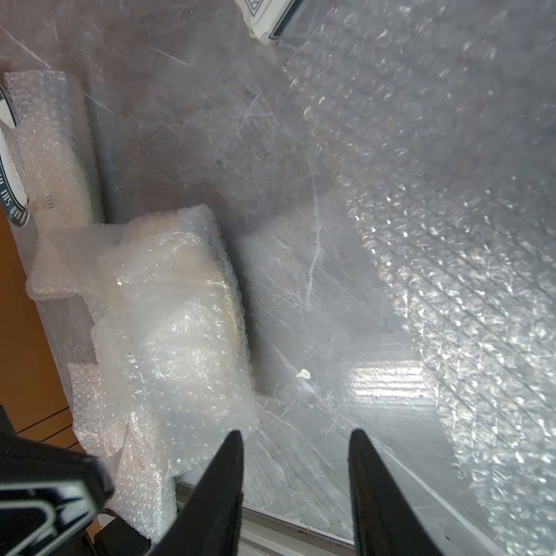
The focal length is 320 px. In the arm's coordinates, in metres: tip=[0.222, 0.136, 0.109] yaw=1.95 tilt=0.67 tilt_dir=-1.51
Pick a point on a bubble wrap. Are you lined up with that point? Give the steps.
Bubble wrap: pixel (532, 133)
Going straight down, the gripper lands at: (409, 329)
Gap right in the image ≈ 0.040 m
Gap up in the image ≈ 0.090 m
Image right, in the arm's axes = (cos(yaw), sin(yaw)) = (cos(1.95), sin(1.95)) = (-0.370, 0.929)
Image up, in the arm's axes = (-sin(yaw), cos(yaw)) = (-0.929, -0.370)
Move = gap right × image right + gap up × image up = 0.040 × (-0.370, 0.929) + 0.090 × (-0.929, -0.370) = (-0.098, 0.004) m
Target = tip + move = (0.222, 0.136) + (-0.098, 0.004) = (0.124, 0.140) m
Distance to move = √((-0.098)² + 0.004²) = 0.098 m
Lined up (within 0.02 m)? 0.098 ≥ 0.02, so no
